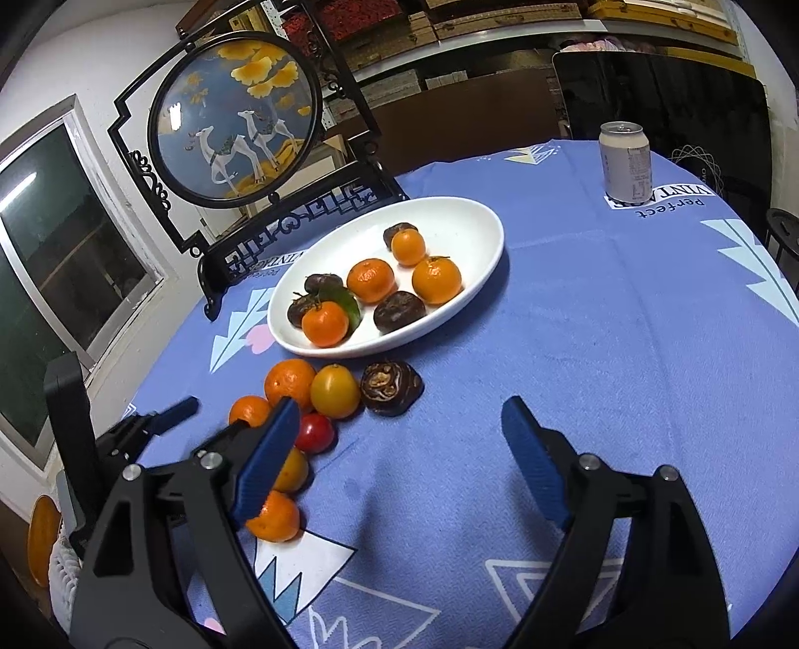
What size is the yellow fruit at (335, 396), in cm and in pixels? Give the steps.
Real size: about 3.9 cm
Edges: (335, 364), (335, 420)
Size in the image = 420 - 364 = 56 px
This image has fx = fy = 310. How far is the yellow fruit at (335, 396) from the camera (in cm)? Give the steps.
Distance = focal length * real size / size in the image = 310 * 3.9 / 56 = 21.6 cm
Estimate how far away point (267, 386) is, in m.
0.22
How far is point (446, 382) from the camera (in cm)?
20.9
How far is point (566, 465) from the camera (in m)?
0.07
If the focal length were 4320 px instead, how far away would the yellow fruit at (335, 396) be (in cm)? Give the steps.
Distance = focal length * real size / size in the image = 4320 * 3.9 / 56 = 300.9 cm
